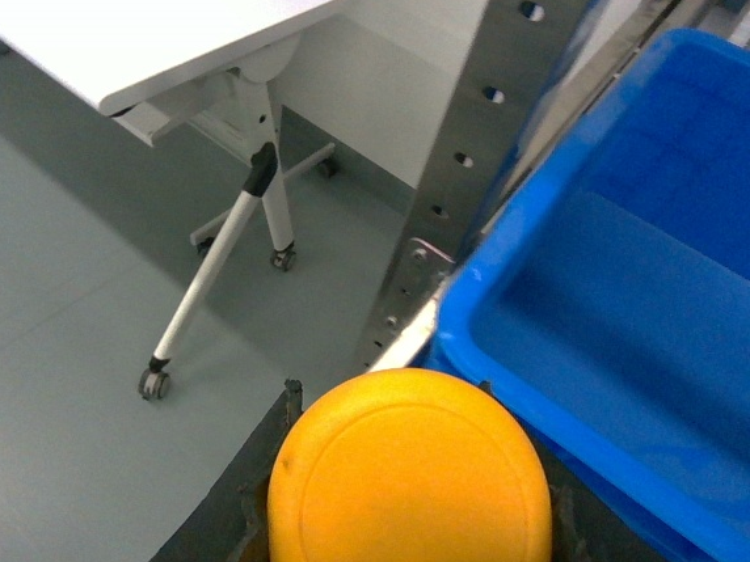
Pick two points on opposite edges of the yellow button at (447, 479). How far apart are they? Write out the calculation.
Actual span ≈ 3.6 cm
Endpoints: (272, 479), (544, 479)
Span in the image = 544 - 272 = 272 px
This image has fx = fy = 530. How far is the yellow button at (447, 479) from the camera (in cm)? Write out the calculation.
Depth = focal length × actual span / span in the image = 530 × 3.6 / 272 = 7.0 cm
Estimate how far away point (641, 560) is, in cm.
6.1
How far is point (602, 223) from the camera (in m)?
0.494
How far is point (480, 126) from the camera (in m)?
0.314
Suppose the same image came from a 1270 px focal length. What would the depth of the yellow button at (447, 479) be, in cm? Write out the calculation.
Depth = focal length × actual span / span in the image = 1270 × 3.6 / 272 = 16.8 cm
